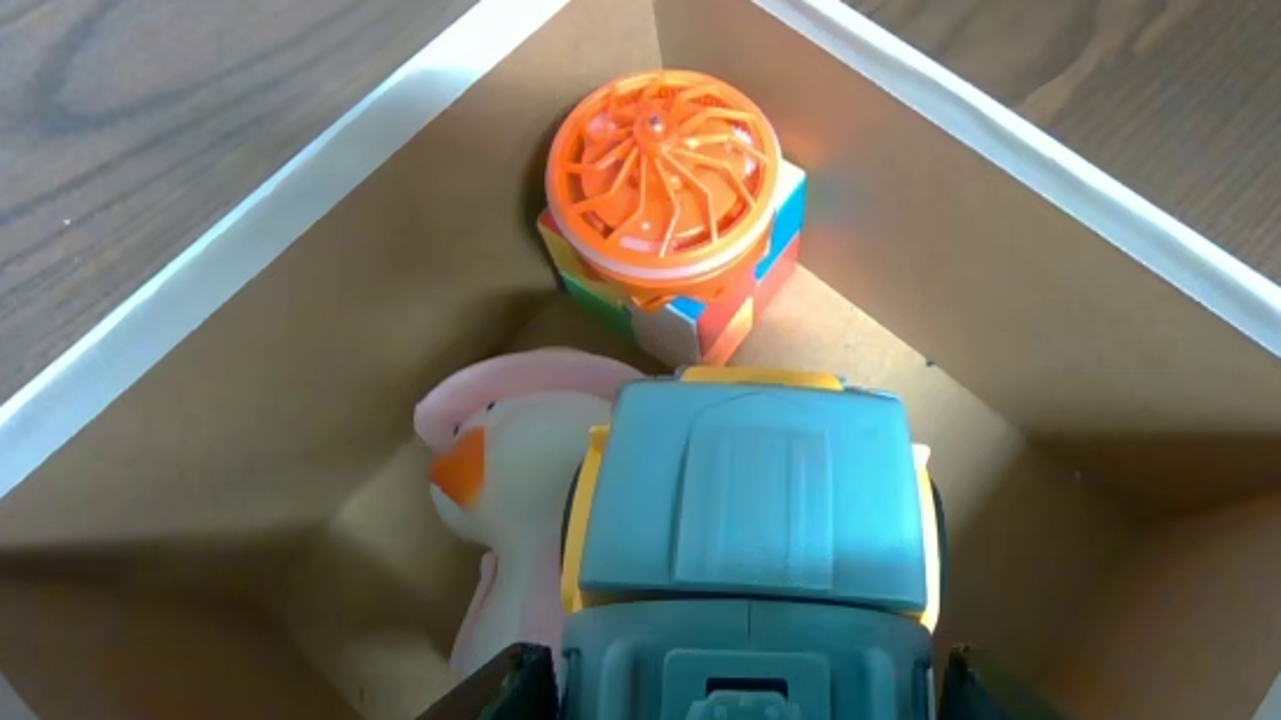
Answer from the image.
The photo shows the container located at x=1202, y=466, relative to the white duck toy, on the right.
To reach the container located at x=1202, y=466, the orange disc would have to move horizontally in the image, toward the right.
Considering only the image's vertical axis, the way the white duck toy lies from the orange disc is down.
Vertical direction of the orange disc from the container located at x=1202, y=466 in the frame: up
